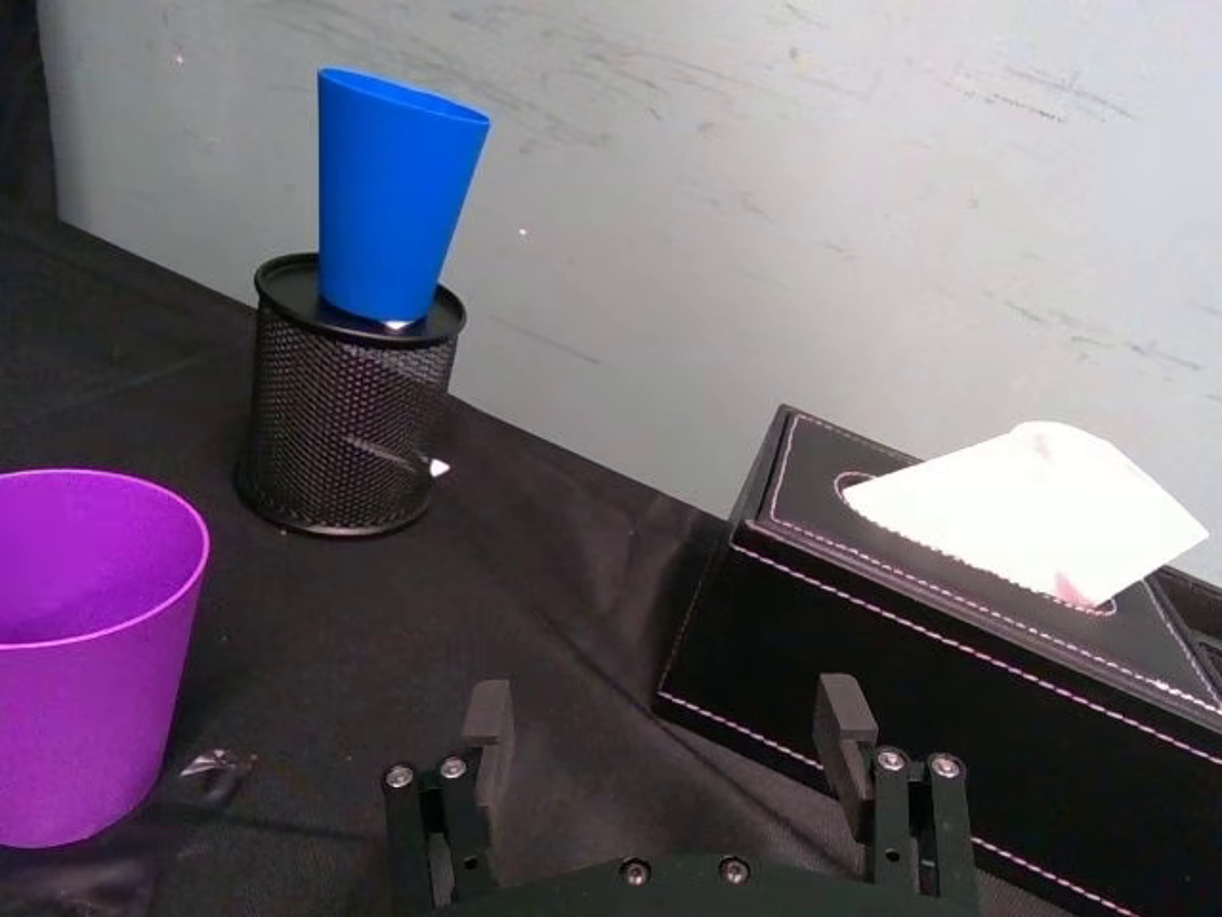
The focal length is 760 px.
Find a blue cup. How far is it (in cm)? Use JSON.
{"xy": [401, 148], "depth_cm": 25.7}
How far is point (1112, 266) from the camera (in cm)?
54.1
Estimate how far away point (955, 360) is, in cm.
60.3
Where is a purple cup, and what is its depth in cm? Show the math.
Pixel: (104, 553)
Edge pixels: (105, 472), (105, 828)
Size in pixels = 828 - 472 = 356 px
True size: about 9.2 cm
Depth = focal length * true size / size in pixels = 760 * 9.2 / 356 = 19.6 cm
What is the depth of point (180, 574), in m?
0.19
